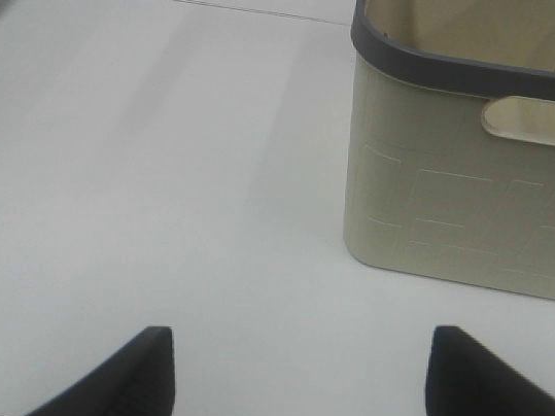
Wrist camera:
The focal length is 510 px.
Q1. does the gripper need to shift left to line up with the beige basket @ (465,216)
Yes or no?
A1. no

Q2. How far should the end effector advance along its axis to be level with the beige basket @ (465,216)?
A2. roughly 21.1 cm

